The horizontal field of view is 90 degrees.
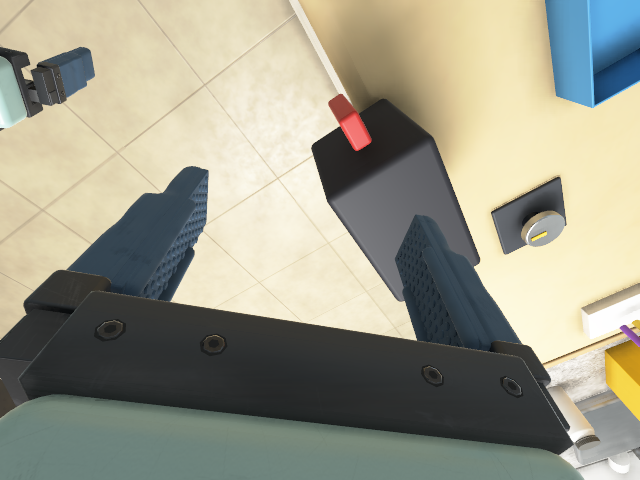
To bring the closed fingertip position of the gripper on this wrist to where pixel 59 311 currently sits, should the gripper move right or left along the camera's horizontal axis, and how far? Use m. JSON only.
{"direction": "left", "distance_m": 0.050}

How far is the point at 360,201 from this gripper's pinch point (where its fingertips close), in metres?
0.185

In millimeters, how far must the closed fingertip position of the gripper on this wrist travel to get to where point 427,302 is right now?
65

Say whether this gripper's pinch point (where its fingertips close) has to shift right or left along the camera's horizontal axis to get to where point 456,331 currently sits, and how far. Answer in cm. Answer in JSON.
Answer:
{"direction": "right", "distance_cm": 4.8}

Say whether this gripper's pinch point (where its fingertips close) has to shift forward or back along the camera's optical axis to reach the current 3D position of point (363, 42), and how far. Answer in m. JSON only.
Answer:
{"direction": "forward", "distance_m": 0.233}

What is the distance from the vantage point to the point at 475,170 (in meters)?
0.512

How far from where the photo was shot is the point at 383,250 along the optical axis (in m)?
0.373

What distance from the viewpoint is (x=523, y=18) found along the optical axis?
1.291ft

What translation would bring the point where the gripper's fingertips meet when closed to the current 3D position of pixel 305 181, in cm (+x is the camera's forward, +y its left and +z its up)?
(129.8, 6.1, 25.3)

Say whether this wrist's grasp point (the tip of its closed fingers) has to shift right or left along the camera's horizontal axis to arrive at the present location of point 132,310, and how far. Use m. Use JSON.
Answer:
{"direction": "left", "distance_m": 0.031}

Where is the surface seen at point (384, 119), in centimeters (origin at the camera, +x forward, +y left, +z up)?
(37.5, -7.5, 14.0)

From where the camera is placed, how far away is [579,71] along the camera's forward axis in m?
0.393

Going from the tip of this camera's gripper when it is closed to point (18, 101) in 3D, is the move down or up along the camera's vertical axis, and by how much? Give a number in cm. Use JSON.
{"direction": "up", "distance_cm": 10.4}

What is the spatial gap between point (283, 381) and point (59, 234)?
1.813 meters

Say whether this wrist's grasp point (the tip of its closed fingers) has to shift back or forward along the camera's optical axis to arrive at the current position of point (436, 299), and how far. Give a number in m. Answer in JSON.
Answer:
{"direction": "back", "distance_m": 0.035}

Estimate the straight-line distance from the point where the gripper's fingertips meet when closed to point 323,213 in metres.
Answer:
1.417

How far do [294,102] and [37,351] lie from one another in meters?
1.310

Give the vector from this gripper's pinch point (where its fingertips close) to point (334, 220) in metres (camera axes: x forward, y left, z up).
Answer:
(1.445, -0.077, 0.086)

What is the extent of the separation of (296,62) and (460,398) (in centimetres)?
129.9

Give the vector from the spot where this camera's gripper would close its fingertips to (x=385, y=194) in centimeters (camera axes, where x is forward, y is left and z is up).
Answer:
(17.6, -7.2, 3.6)
